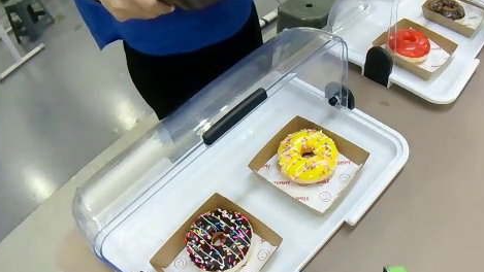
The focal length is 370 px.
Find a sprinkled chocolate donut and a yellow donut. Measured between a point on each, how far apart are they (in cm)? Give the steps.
Sprinkled chocolate donut: at (219, 238), depth: about 49.7 cm
Yellow donut: at (305, 154), depth: about 57.9 cm
Gap across the image: about 17.2 cm
Depth gap = 57.9 - 49.7 = 8.2 cm
Total distance = sqrt(gap across the image^2 + depth gap^2) = sqrt(17.2^2 + 8.2^2) = 19.1 cm
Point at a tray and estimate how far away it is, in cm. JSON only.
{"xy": [150, 221], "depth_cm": 56.8}
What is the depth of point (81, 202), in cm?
39.0
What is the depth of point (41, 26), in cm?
284.1
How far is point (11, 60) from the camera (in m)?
2.63
